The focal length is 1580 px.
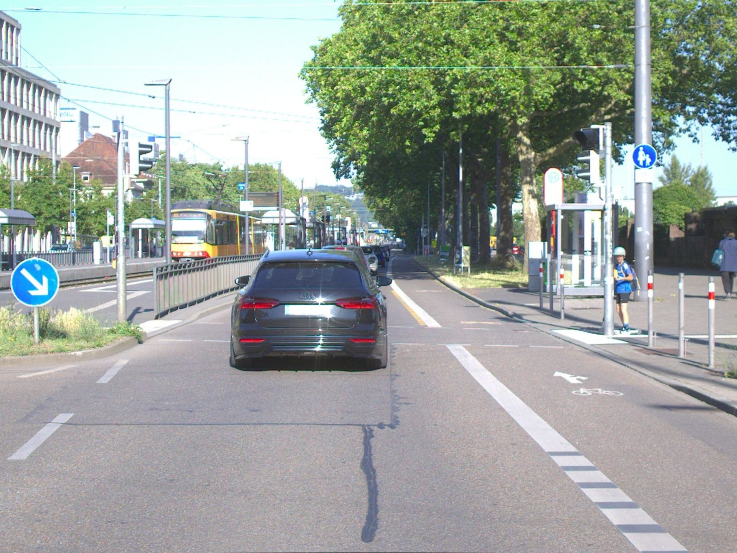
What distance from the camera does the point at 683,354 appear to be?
22.3 m

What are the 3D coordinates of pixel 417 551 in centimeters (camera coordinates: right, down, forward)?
(25, 140, 810)

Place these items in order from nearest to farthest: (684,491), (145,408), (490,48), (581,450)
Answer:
(684,491) → (581,450) → (145,408) → (490,48)

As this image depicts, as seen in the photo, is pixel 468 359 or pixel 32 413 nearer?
pixel 32 413

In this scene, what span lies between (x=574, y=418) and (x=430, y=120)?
52.5 meters

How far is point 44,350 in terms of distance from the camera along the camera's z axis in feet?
63.0

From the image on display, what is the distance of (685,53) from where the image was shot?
58.7 metres

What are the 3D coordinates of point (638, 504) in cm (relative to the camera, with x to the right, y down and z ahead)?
(164, 137, 959)

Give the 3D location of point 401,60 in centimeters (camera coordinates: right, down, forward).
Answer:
(110, -719, 5276)

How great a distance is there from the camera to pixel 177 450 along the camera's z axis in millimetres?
11709

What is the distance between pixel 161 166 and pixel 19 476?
1606 cm

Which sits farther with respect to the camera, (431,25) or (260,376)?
(431,25)

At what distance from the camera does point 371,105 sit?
5691 centimetres

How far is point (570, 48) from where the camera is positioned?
5489 cm

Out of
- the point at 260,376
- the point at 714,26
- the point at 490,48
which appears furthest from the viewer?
the point at 714,26

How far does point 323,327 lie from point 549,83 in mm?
35590

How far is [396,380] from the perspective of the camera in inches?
703

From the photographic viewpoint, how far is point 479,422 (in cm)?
1399

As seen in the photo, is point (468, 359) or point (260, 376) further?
point (468, 359)

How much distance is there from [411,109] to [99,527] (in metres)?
45.8

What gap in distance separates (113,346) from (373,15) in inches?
1693

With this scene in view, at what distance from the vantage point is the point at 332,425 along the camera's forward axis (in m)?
13.6

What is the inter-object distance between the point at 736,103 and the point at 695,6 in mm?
8736
